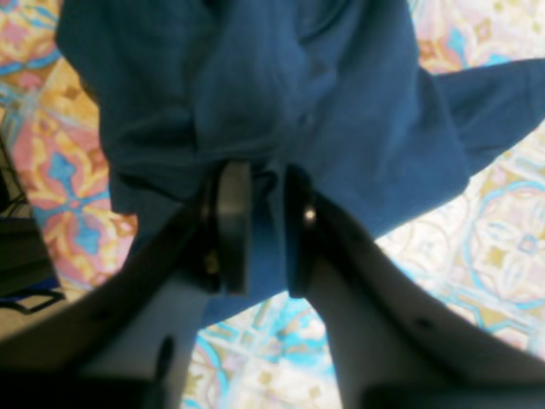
point-to-point distance the point at (x=20, y=49)–the point at (x=83, y=230) (centimetres)	10.8
point-to-point distance the point at (x=525, y=229)–the point at (x=78, y=266) (centimetres)	28.8
point-to-point distance the point at (x=527, y=311)–the point at (x=5, y=95) (centimetres)	35.5
